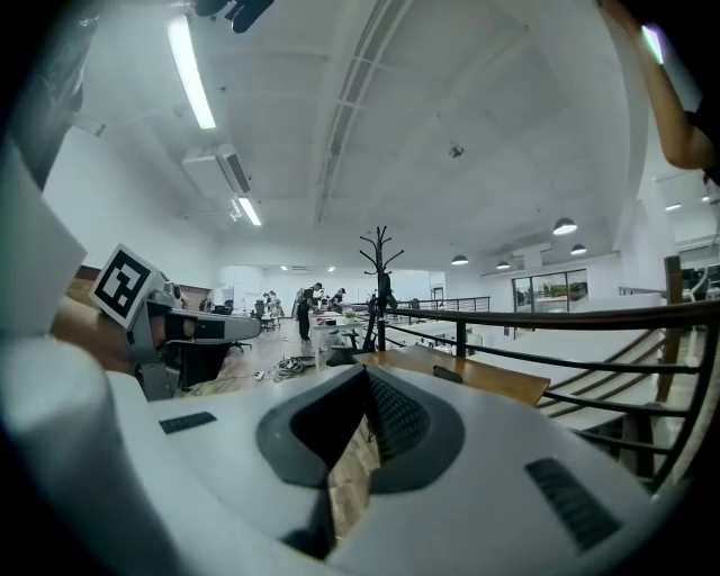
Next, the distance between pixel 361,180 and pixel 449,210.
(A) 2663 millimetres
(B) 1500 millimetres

(A) 2663 millimetres

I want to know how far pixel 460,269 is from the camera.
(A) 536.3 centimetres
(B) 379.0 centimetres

(A) 536.3 centimetres

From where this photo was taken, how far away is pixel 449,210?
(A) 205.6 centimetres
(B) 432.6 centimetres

(B) 432.6 centimetres

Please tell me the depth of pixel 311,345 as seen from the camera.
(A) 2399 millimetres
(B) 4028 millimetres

(B) 4028 millimetres

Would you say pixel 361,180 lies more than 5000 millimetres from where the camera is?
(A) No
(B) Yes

(A) No

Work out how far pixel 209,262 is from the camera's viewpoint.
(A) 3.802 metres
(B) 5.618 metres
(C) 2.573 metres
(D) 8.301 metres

(A) 3.802 metres

